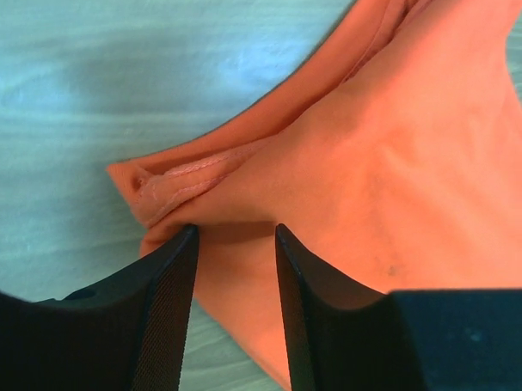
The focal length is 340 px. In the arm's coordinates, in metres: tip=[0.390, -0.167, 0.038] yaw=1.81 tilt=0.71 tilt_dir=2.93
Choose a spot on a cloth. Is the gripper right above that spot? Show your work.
Cloth: at (383, 152)
Where the gripper would land: (233, 229)
Offset right in the picture ≈ 0.072 m
Offset up in the picture ≈ 0.033 m
Picture right, in the arm's axes = (cos(yaw), sin(yaw)) = (cos(1.81), sin(1.81)) = (-0.237, 0.972)
Picture up, in the arm's axes = (-sin(yaw), cos(yaw)) = (-0.972, -0.237)
Move = offset right × picture right + offset up × picture up = 0.072 × (-0.237, 0.972) + 0.033 × (-0.972, -0.237) = (-0.049, 0.062) m
New position = tip + move = (0.390, -0.167) + (-0.049, 0.062) = (0.341, -0.105) m
Length of the move = √((-0.049)² + 0.062²) = 0.079 m
Lined up (within 0.02 m)? 0.079 ≥ 0.02, so no
